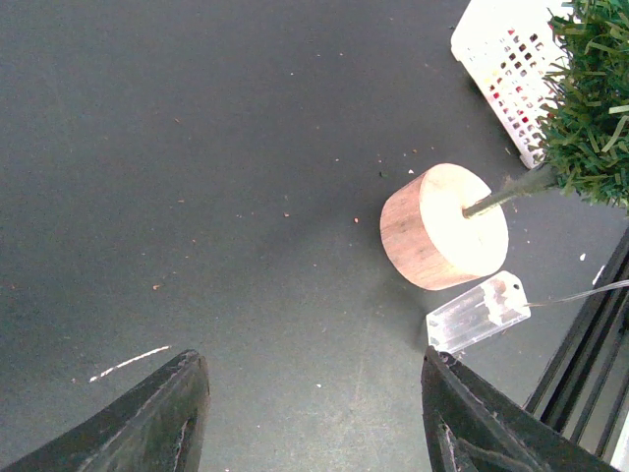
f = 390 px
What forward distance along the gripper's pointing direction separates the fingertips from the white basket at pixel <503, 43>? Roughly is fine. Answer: 38 centimeters
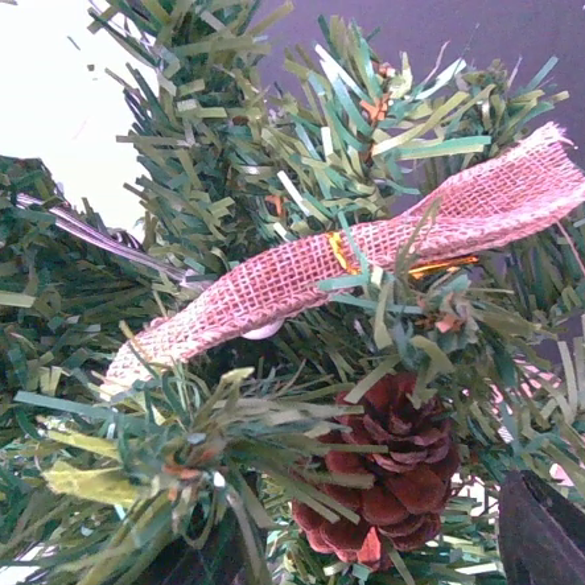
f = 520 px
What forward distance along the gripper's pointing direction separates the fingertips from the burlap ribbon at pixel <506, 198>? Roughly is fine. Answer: 5 centimeters
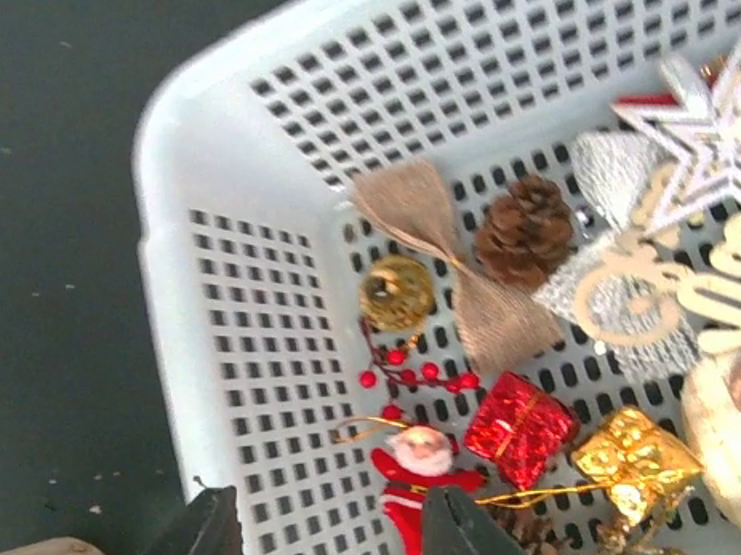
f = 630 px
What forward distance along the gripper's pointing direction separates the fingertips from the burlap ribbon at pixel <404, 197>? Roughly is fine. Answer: 21 centimeters
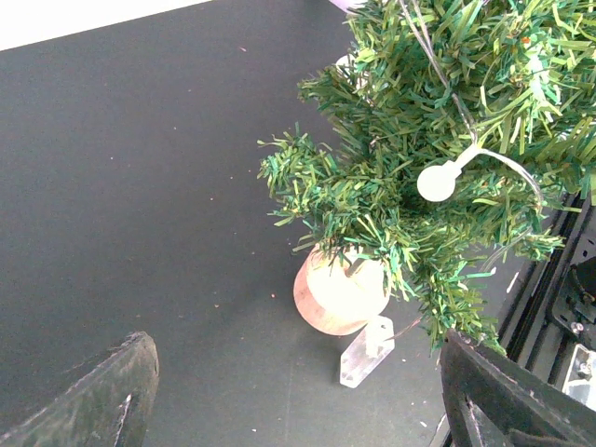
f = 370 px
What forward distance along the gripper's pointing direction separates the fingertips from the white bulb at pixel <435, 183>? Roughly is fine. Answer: 8 centimeters
